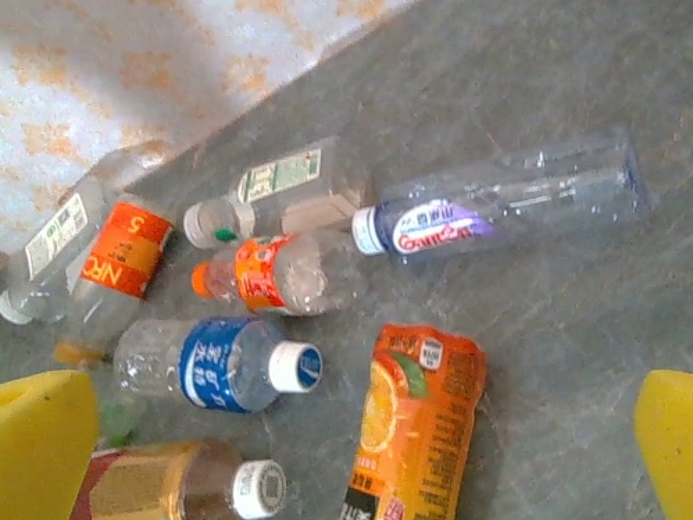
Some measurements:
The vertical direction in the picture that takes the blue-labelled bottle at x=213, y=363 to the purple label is up.
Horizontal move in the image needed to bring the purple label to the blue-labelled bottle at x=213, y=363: left.
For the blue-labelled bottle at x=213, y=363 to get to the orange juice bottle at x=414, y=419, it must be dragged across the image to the right.
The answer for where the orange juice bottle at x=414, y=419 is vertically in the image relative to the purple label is down.
